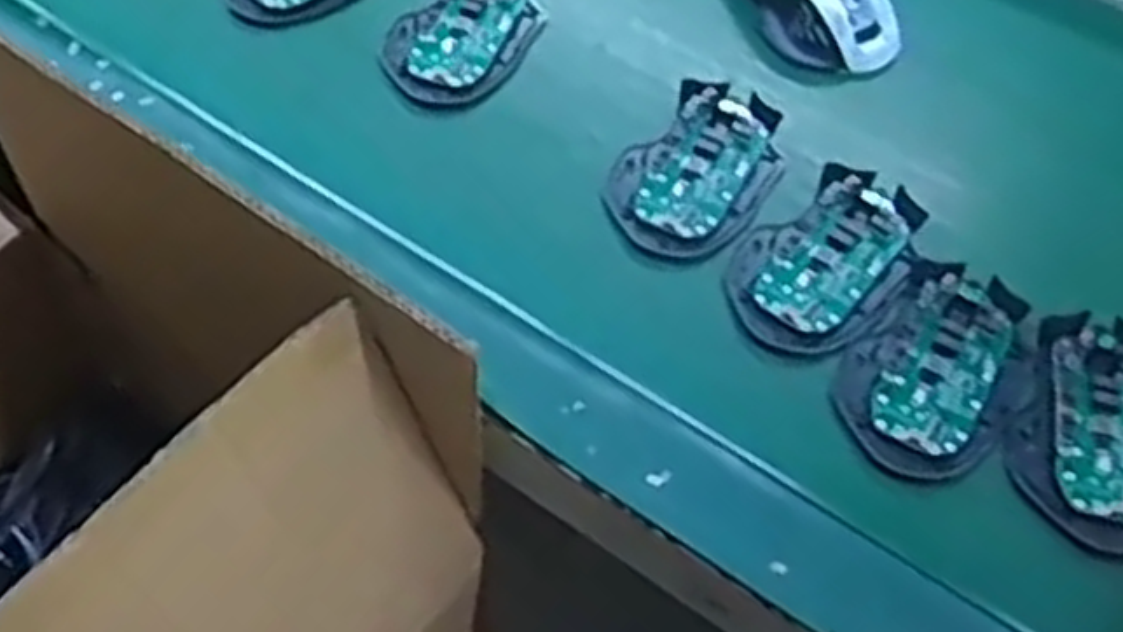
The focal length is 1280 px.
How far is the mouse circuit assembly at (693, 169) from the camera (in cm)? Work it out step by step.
Opposite edges: (758, 94), (633, 245)
True size ≈ 10.2 cm
Apparent size = √((758 − 633)² + (245 − 94)²) = 196 px
Depth = focal length × true size ÷ apparent size = 1280 × 10.2 ÷ 196 = 66.6 cm
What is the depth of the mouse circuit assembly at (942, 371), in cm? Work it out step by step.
Opposite edges: (1009, 289), (871, 461)
True size ≈ 10.2 cm
Apparent size = √((1009 − 871)² + (461 − 289)²) = 221 px
Depth = focal length × true size ÷ apparent size = 1280 × 10.2 ÷ 221 = 59.1 cm
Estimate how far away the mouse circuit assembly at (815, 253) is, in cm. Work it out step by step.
Opposite edges: (751, 338), (902, 186)
True size ≈ 10.6 cm
Apparent size = √((902 − 751)² + (338 − 186)²) = 214 px
Depth = focal length × true size ÷ apparent size = 1280 × 10.6 ÷ 214 = 63.4 cm
